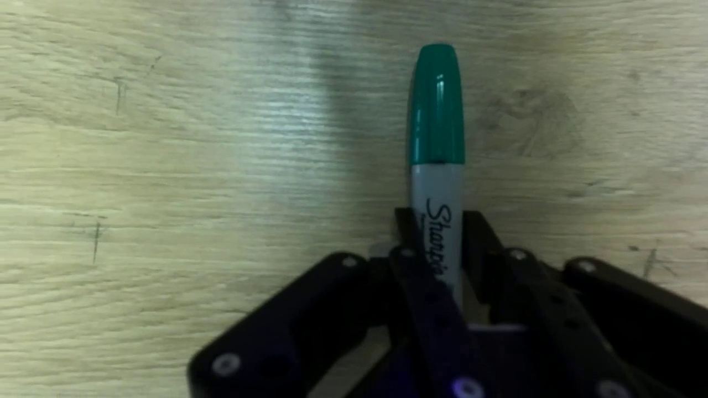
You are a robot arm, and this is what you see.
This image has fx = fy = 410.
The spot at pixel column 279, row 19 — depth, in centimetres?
Looks like 18.2 cm.
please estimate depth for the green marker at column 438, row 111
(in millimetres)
It's roughly 162 mm from the lens.
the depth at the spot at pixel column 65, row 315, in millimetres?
It's 172 mm away.
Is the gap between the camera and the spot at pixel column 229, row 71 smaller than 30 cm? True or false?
true
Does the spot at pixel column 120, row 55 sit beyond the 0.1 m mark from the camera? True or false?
true
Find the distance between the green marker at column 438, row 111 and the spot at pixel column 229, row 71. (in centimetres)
~9.3 cm
